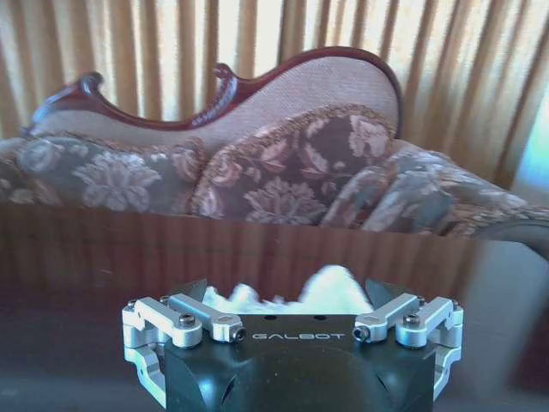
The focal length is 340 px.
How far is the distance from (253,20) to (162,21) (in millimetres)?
497

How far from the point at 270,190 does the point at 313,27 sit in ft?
3.735

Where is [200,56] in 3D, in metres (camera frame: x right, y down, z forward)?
(-0.400, -0.858, 1.883)

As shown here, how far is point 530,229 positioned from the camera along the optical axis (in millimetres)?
737

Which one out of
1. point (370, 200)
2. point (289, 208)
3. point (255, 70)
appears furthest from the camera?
point (255, 70)

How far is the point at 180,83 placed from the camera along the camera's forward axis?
1.932 m

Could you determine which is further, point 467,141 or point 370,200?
point 467,141

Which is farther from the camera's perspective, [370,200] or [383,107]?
[383,107]

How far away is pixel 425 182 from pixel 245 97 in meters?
0.914

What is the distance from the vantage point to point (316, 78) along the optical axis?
1.399 m

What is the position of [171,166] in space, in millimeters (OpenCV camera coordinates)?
(-389, -162, 1317)

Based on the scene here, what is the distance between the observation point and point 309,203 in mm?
1272

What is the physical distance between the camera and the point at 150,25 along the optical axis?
183.1 centimetres

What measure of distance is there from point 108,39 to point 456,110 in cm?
205.9

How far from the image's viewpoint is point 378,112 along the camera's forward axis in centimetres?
140.4

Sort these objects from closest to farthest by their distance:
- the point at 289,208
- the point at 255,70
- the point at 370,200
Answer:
the point at 370,200 → the point at 289,208 → the point at 255,70

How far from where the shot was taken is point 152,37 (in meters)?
1.858

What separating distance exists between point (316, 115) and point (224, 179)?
0.421 metres

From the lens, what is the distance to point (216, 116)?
4.895 feet

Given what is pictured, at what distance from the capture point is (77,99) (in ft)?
4.753

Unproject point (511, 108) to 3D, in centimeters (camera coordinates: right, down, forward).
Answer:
(144.1, -59.8, 199.5)

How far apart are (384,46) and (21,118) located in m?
2.212

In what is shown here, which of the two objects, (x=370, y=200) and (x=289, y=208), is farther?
(x=289, y=208)
